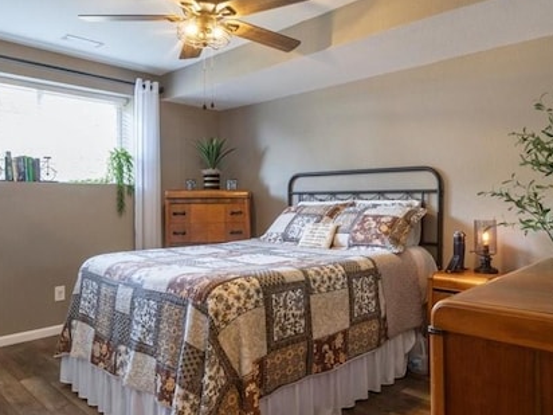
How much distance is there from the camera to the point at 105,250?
14.1ft

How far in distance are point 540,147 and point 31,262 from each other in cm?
399

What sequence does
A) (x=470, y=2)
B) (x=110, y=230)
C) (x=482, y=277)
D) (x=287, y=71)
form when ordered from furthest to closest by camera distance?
1. (x=110, y=230)
2. (x=287, y=71)
3. (x=482, y=277)
4. (x=470, y=2)

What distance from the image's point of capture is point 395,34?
8.85 ft

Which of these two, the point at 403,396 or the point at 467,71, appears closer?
the point at 403,396

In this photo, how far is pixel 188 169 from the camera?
4.94 metres

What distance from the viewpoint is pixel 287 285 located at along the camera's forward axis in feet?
6.92

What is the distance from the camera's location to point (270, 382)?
6.43ft

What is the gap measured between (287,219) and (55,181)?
7.21 ft

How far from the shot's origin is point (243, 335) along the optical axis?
73.0 inches

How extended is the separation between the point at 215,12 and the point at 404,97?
5.88 feet

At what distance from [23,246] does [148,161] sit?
4.42 feet

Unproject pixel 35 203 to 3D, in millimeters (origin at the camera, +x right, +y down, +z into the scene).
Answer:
(-2139, -35, 3875)

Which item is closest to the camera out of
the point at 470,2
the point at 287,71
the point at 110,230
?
the point at 470,2

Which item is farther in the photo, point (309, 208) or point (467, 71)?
point (309, 208)

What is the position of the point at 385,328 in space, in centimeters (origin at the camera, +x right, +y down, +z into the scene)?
(70, 77, 260)

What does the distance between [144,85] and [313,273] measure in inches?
123

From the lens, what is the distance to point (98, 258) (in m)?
2.73

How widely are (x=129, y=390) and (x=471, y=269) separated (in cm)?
235

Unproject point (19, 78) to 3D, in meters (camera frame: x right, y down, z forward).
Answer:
(-2.26, -1.14, 3.85)

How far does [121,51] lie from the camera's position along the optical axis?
3.95m

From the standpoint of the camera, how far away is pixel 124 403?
7.42 ft

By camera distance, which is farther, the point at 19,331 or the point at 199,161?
the point at 199,161
